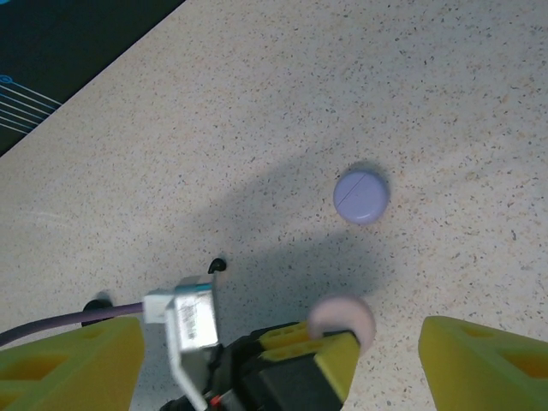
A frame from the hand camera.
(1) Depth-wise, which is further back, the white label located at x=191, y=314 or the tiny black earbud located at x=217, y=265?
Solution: The tiny black earbud.
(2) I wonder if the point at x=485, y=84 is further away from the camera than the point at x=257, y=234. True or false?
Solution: False.
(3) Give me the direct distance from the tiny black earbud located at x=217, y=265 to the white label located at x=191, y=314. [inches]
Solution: About 6.5 inches.
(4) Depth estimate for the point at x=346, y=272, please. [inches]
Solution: About 12.3 inches.
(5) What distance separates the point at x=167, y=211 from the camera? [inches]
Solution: About 16.9 inches.
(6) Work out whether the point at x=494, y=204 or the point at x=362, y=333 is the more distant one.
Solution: The point at x=494, y=204.
